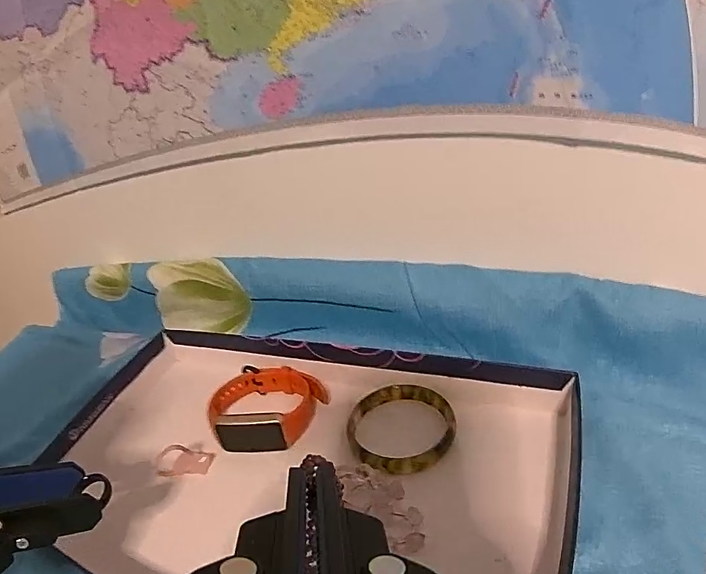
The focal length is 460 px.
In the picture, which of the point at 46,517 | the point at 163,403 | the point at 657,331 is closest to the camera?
the point at 46,517

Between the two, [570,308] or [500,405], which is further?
[570,308]

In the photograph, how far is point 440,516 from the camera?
0.644 feet

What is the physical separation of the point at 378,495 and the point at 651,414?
0.566ft

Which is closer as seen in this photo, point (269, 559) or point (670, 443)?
point (269, 559)

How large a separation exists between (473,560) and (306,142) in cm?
28.6

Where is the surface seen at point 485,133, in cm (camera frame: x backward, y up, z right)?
(-27.2, 10.0, 8.5)

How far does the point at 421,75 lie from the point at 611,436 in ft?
0.80

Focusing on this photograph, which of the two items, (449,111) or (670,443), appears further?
(449,111)

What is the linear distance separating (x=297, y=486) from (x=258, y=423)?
145mm

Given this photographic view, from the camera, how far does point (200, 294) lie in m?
0.41

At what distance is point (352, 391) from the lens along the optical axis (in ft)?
0.92

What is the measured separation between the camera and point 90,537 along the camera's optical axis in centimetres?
20.1

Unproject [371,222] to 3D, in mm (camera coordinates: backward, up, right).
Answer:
(-337, 48, 14)

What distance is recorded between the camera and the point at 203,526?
0.21 meters

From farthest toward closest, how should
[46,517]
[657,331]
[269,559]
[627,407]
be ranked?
[657,331] > [627,407] > [46,517] > [269,559]

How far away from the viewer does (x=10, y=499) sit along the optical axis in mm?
142

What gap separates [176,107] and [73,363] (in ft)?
0.84

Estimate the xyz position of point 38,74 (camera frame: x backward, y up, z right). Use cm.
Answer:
(-37.1, 25.3, -32.6)

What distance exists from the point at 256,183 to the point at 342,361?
0.545 feet

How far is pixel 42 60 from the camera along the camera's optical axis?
1.178ft

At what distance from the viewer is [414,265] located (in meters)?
0.33

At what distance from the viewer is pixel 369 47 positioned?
26.8 centimetres
